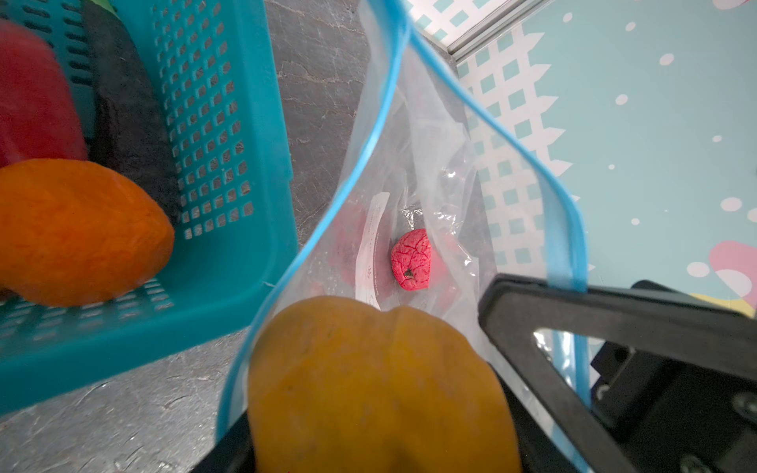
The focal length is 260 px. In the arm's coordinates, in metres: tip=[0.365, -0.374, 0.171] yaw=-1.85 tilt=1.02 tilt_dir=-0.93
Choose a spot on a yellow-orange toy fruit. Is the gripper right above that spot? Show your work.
Yellow-orange toy fruit: pixel (374, 393)
Where the gripper would land: (381, 381)
Gap right in the image: about -0.027 m
Gap up in the image: about 0.006 m (measured parallel to the ground, though from here the point appears below the landing spot)
Image right, in the arm's axes = (cos(yaw), sin(yaw)) = (cos(-1.85), sin(-1.85)) = (-0.276, -0.961)
Image up, in the arm's axes = (-sin(yaw), cos(yaw)) = (0.961, -0.276)
Move = gap right * image right + gap up * image up = -0.027 * (-0.276, -0.961) + 0.006 * (0.961, -0.276) = (0.013, 0.024) m
Target = tip + move = (0.365, -0.374) + (0.013, 0.024) = (0.378, -0.350) m
Length of the move = sqrt(0.013^2 + 0.024^2) = 0.027 m
Lined up (within 0.02 m)? 0.027 >= 0.02, so no
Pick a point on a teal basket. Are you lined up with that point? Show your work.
Teal basket: pixel (203, 41)
Where the gripper would land: (381, 381)
Gap right in the image: about -0.061 m
Gap up in the image: about 0.166 m
Image right, in the arm's axes = (cos(yaw), sin(yaw)) = (cos(-1.85), sin(-1.85)) = (-0.276, -0.961)
Image up, in the arm's axes = (-sin(yaw), cos(yaw)) = (0.961, -0.276)
Move = gap right * image right + gap up * image up = -0.061 * (-0.276, -0.961) + 0.166 * (0.961, -0.276) = (0.176, 0.013) m
Target = tip + move = (0.365, -0.374) + (0.176, 0.013) = (0.541, -0.361) m
Length of the move = sqrt(0.176^2 + 0.013^2) = 0.176 m
Lined up (within 0.02 m)? 0.176 >= 0.02, so no
